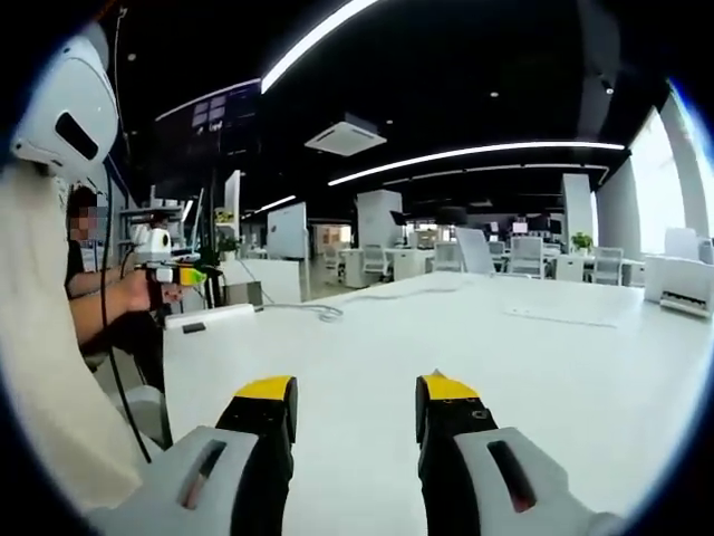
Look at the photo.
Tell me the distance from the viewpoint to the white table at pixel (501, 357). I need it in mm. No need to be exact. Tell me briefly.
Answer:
I'd say 261 millimetres.
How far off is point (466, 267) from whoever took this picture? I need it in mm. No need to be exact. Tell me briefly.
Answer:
It's about 1257 millimetres away.
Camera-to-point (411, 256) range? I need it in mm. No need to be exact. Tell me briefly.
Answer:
Around 3662 millimetres.
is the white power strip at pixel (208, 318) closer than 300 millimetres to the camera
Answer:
No.
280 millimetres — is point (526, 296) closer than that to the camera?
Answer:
No.
